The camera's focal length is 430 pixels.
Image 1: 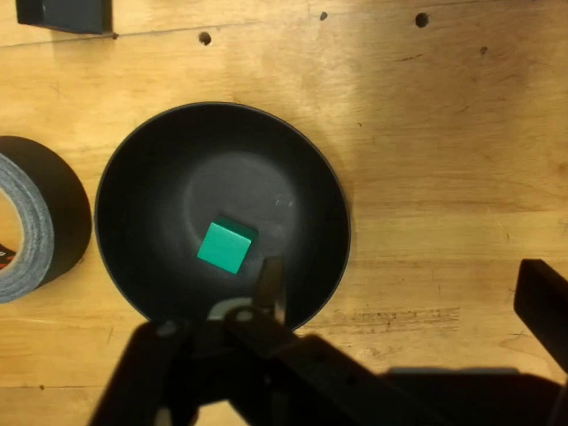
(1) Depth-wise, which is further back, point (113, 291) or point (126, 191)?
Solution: Point (113, 291).
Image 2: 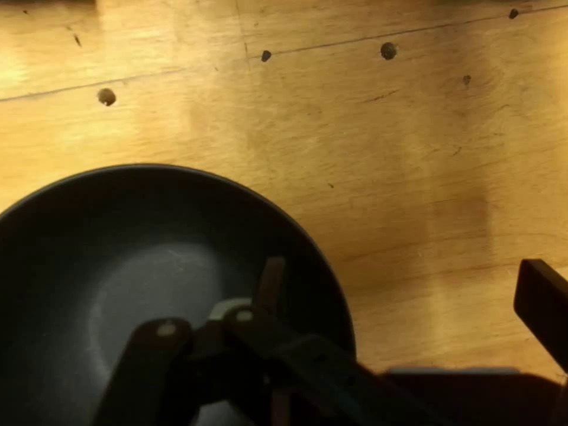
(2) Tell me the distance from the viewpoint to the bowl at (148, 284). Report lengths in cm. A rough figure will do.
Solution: 25 cm.
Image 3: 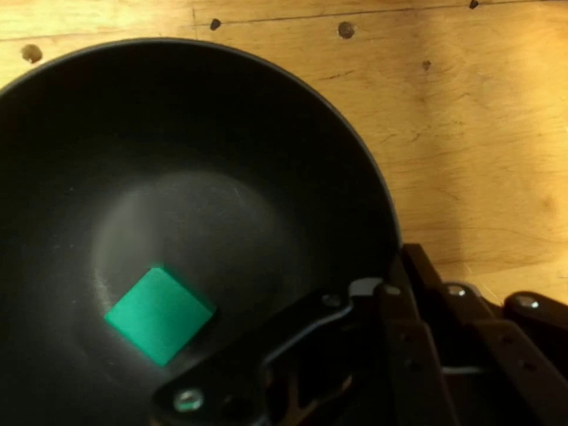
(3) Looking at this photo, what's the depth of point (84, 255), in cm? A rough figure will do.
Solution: 21 cm.
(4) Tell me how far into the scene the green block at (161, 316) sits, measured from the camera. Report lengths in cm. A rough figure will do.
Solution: 21 cm.
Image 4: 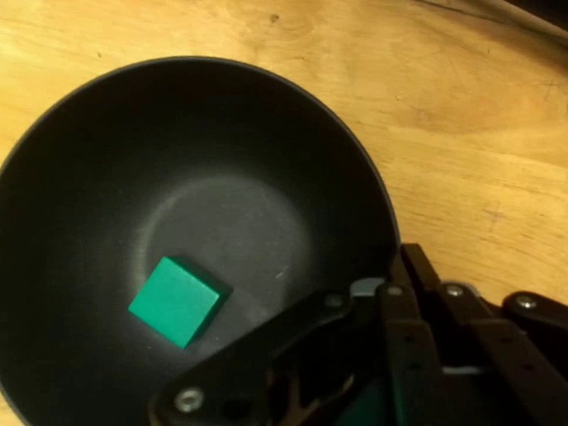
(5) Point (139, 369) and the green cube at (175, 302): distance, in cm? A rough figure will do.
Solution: 3 cm.
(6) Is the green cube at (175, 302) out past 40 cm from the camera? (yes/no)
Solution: No.
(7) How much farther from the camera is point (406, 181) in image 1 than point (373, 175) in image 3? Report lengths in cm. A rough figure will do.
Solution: 17 cm.
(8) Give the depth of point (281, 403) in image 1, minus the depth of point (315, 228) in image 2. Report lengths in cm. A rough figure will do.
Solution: -15 cm.
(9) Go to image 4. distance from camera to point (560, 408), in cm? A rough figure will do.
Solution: 7 cm.
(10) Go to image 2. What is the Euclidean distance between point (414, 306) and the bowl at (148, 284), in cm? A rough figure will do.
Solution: 15 cm.
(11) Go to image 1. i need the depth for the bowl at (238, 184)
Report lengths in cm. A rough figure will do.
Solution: 35 cm.
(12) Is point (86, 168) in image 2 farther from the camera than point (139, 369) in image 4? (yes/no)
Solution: Yes.
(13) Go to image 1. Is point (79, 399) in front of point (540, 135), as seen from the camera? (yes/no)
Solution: No.
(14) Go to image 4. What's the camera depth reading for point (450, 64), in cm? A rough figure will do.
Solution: 25 cm.
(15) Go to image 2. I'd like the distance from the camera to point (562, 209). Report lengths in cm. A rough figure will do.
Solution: 25 cm.
